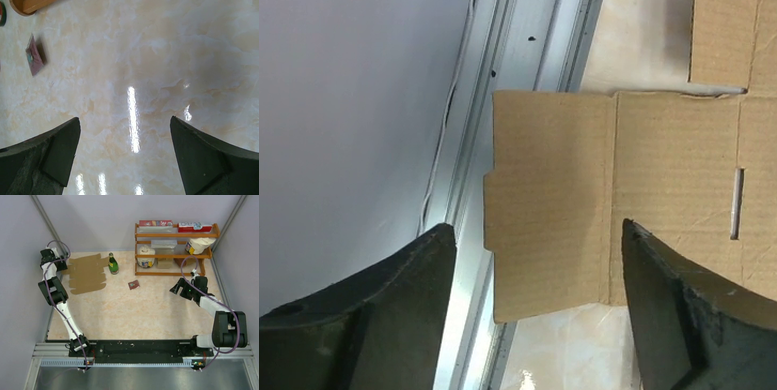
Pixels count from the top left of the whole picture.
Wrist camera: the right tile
To be in line with the sheet at <667, 201>, the fingertips should slide 5 cm to the right.
Ignoring sideways offset, the sheet at <667, 201> is ahead of the fingertips along the gripper's pointing direction by 2 cm.
